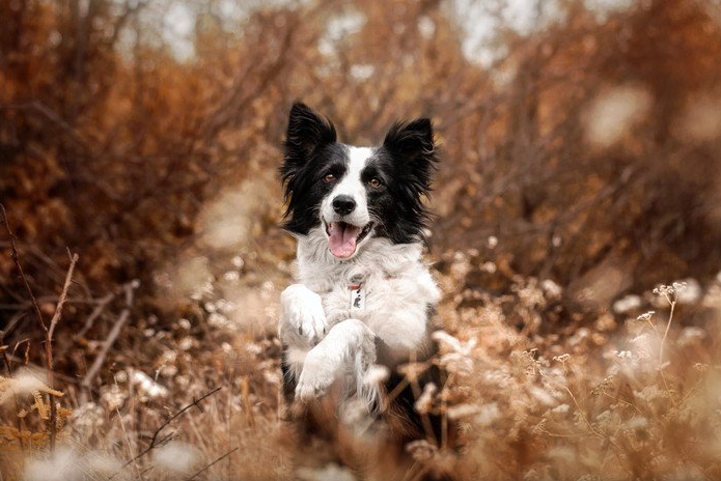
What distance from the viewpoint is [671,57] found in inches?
381

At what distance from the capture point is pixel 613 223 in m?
8.58

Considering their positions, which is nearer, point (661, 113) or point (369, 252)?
point (369, 252)

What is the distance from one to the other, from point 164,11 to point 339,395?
18.7 feet

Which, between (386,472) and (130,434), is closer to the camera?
(386,472)

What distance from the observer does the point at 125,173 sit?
22.4ft

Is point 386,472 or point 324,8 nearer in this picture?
point 386,472

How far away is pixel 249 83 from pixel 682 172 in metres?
6.02

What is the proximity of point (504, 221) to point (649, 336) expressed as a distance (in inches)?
192

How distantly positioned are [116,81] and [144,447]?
5.09 meters

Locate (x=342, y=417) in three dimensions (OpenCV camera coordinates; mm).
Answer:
(-81, 809, 2980)

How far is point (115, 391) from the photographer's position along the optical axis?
3698 mm

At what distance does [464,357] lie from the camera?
8.10ft

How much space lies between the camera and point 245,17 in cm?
760

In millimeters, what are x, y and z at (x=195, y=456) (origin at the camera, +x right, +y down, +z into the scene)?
(-814, 1068, 3217)

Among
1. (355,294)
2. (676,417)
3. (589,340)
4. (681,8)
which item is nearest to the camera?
(676,417)

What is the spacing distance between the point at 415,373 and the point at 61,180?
5296mm

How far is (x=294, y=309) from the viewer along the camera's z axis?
2.92m

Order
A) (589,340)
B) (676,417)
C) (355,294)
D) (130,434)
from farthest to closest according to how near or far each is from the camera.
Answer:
(589,340), (130,434), (355,294), (676,417)

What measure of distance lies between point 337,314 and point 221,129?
4.68 m

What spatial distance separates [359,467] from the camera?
9.39 feet

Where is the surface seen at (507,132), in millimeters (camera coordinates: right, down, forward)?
(2124, -1563, 9398)

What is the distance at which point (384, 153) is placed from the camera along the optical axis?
374 cm
